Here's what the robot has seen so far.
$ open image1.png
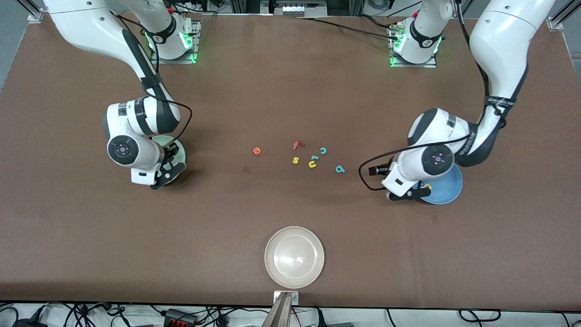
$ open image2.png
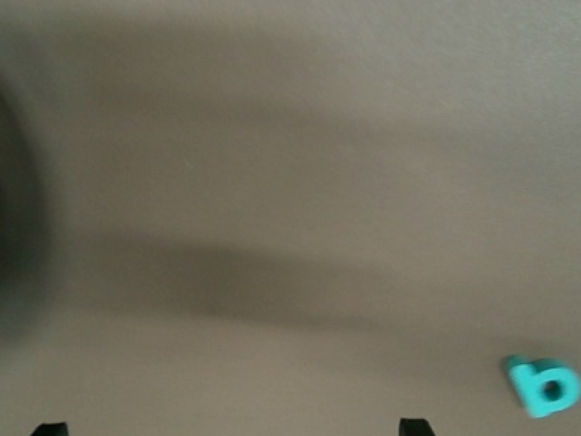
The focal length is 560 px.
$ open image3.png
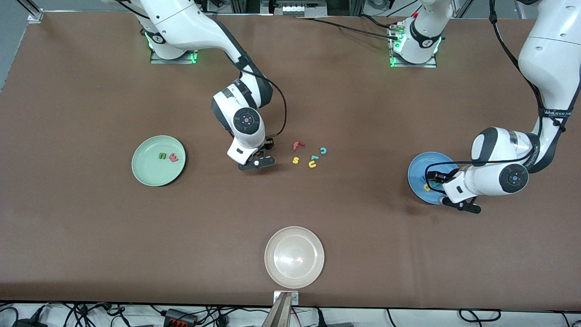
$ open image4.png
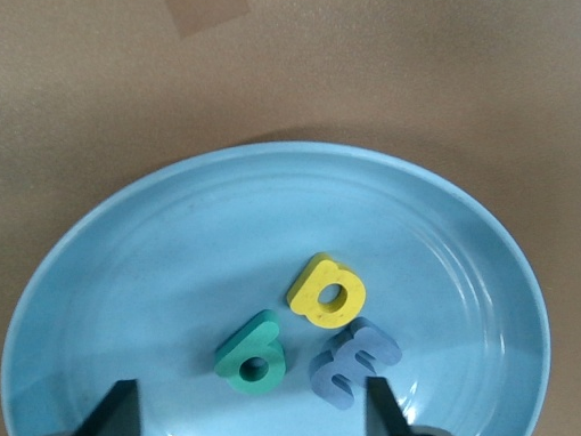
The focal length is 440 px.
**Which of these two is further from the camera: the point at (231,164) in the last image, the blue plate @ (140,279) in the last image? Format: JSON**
{"answer": "blue plate @ (140,279) in the last image"}

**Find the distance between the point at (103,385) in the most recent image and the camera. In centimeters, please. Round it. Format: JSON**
{"answer_cm": 17}

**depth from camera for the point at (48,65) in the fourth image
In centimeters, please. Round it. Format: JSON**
{"answer_cm": 14}

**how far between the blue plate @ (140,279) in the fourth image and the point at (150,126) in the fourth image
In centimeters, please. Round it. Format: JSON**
{"answer_cm": 5}

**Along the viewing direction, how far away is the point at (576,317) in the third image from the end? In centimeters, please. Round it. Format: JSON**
{"answer_cm": 25}

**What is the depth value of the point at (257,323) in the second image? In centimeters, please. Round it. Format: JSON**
{"answer_cm": 25}

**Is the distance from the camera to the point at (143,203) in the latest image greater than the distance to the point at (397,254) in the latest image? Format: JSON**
{"answer": false}

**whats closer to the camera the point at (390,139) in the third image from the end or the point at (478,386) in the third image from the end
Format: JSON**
{"answer": "point at (390,139) in the third image from the end"}

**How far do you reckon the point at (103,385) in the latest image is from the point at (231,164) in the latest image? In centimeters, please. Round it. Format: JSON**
{"answer_cm": 11}

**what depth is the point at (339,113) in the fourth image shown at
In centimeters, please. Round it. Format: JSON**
{"answer_cm": 15}

